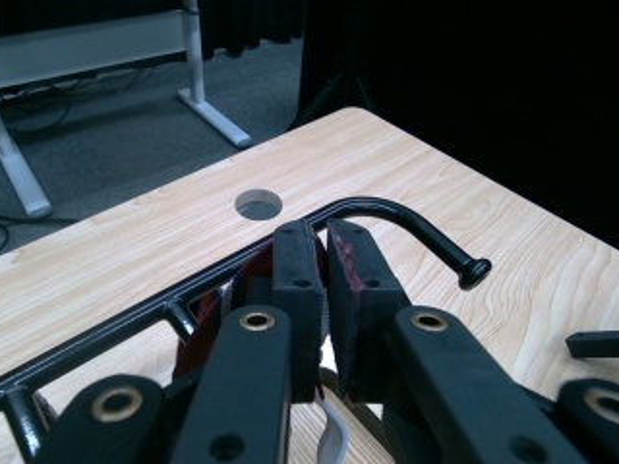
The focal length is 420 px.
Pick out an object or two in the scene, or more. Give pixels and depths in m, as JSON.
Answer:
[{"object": "black rack", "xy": [393, 215], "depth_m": 0.161}]

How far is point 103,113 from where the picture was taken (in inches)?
65.01

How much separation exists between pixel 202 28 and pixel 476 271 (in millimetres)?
2190

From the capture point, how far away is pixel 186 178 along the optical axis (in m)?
0.449

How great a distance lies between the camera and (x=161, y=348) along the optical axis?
1.016 feet

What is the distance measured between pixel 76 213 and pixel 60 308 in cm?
106.9

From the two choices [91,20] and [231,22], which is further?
[231,22]

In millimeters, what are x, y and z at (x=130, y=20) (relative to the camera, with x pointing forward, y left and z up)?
(1406, 621, 736)

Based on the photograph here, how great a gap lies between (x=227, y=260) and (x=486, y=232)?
1.259 feet

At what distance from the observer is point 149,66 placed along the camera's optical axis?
1937 mm

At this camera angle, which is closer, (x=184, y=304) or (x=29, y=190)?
(x=184, y=304)

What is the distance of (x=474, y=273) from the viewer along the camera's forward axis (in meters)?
0.147

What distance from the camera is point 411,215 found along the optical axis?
160 mm

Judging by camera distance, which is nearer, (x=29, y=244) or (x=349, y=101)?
(x=29, y=244)

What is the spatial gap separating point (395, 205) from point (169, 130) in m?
1.618

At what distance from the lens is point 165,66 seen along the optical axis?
78.27 inches

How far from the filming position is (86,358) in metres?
0.108

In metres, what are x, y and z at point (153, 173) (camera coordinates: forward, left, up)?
(1.428, 0.544, 0.206)
